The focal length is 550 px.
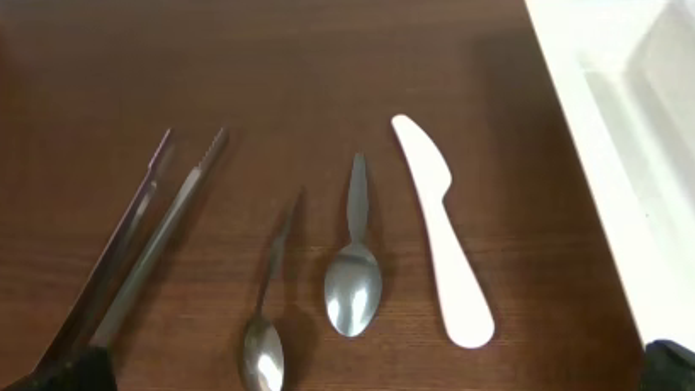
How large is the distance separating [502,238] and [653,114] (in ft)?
0.467

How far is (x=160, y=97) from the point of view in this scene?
0.448 metres

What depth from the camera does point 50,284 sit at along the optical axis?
0.322 m

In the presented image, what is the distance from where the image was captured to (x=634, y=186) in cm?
29.9

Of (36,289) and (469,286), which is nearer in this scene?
(469,286)

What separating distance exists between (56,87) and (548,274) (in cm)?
43.2

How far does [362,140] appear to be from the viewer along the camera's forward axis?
14.47 inches

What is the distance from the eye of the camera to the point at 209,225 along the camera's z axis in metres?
0.335

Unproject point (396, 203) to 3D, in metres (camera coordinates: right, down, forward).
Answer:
(0.029, 0.004, 0.321)

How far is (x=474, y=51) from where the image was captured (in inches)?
16.61

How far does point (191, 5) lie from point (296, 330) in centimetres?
41.1

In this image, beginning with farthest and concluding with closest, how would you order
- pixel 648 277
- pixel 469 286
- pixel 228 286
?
1. pixel 228 286
2. pixel 469 286
3. pixel 648 277

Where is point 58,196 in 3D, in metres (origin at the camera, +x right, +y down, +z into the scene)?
(-0.192, 0.000, 0.378)

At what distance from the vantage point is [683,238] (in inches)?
10.61

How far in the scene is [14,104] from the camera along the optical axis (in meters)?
0.476

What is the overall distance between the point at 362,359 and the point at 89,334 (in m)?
0.145

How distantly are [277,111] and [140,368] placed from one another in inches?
8.01

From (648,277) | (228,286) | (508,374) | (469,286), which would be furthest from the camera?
(228,286)

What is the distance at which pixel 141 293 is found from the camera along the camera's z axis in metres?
0.306

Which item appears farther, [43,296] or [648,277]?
[43,296]

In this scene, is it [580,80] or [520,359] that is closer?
[520,359]

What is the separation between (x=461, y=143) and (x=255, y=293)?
0.157 meters

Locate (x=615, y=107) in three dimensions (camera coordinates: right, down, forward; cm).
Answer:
(17.5, -5.7, 34.7)
